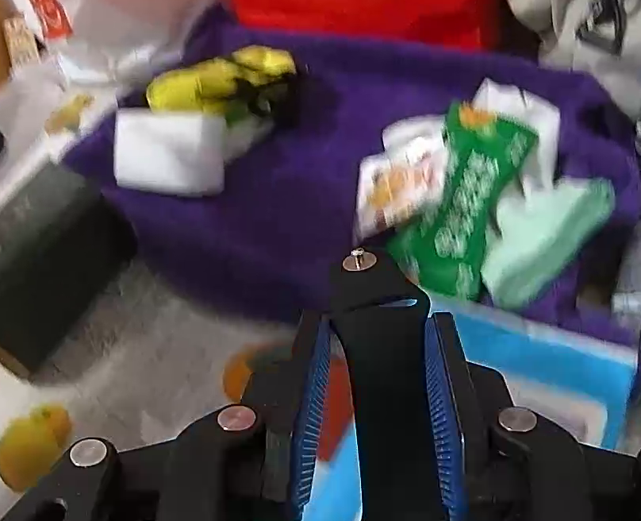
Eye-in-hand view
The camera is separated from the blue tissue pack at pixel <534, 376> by 15 cm.
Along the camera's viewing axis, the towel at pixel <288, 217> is 30 cm out.
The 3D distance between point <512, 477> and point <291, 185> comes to 26 cm.
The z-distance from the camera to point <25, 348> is 25 cm.
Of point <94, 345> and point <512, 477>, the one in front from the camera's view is point <512, 477>.
